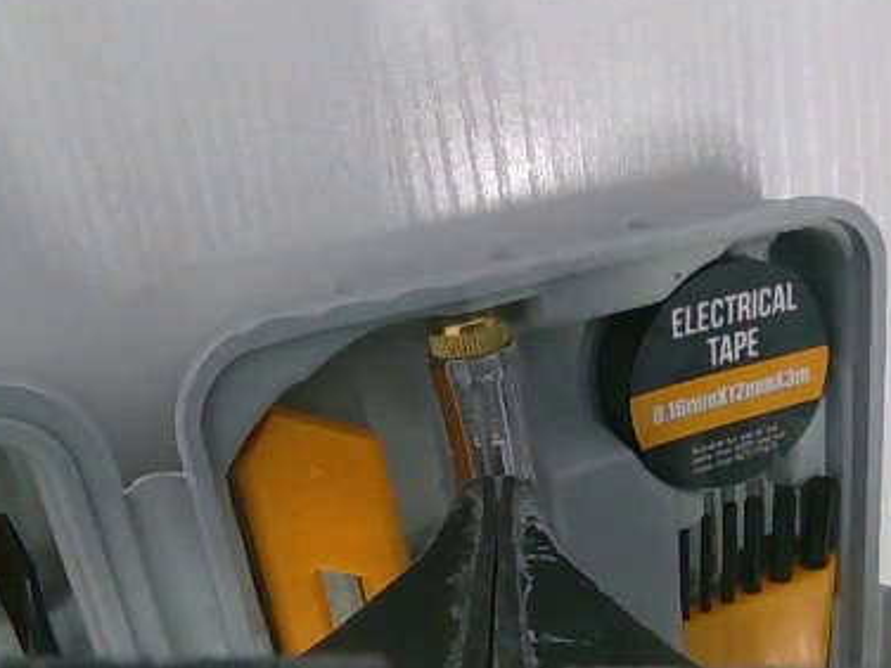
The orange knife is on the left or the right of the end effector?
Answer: Pretty sure it's left.
